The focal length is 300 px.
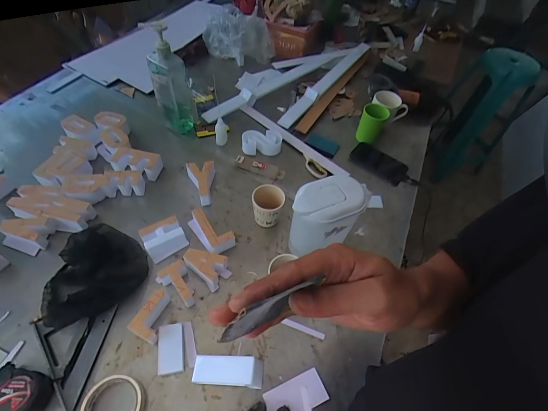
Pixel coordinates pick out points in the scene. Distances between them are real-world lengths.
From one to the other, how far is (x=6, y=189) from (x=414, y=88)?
1.221 meters

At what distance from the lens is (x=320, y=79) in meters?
1.041

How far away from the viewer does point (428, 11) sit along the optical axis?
142.5 centimetres

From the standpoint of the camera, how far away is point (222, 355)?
0.524m

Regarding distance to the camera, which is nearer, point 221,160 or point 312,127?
point 221,160

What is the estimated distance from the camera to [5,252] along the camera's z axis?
65.1cm

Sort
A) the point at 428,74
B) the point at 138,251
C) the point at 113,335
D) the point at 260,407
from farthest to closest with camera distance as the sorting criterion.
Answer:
the point at 428,74
the point at 138,251
the point at 113,335
the point at 260,407

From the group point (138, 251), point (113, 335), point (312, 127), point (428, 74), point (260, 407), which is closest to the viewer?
point (260, 407)

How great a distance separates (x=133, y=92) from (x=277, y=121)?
0.551 meters

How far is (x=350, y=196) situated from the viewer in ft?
1.841

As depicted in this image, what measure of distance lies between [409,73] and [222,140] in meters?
0.706

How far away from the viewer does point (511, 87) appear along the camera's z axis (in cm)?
143.9

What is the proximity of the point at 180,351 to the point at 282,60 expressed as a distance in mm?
981

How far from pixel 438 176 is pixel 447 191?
0.207 meters

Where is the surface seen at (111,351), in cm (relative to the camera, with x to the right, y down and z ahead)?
(-29.9, 26.9, 54.8)

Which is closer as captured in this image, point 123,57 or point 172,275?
point 172,275

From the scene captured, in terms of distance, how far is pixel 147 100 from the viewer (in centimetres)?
101.8

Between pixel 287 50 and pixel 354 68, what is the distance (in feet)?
0.854

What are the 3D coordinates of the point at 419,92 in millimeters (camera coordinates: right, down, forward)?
(492, -381, 1001)

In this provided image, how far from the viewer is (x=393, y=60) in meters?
1.134

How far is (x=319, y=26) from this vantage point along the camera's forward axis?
3.454ft

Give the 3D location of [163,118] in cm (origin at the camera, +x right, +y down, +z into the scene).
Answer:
(-34.3, -27.1, 93.3)

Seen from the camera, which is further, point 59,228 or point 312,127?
point 312,127
